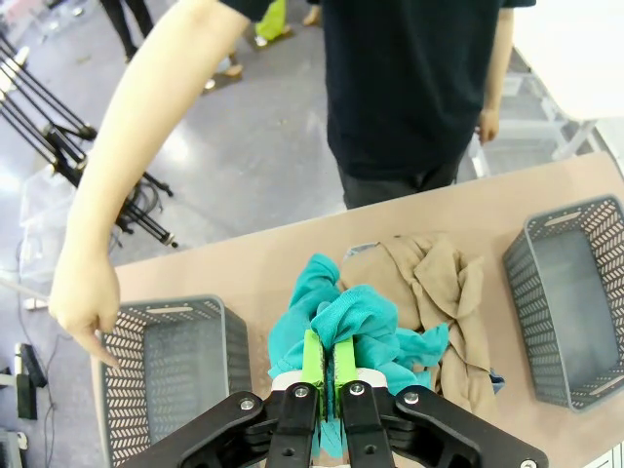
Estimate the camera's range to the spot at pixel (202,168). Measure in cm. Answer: 180.2 cm
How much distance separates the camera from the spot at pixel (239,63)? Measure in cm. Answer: 206.8 cm
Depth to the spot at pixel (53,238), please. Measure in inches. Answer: 70.2 in
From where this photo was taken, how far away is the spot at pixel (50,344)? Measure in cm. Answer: 153.6 cm
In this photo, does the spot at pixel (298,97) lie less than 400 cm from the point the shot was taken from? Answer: yes
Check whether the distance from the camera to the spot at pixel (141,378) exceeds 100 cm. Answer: no
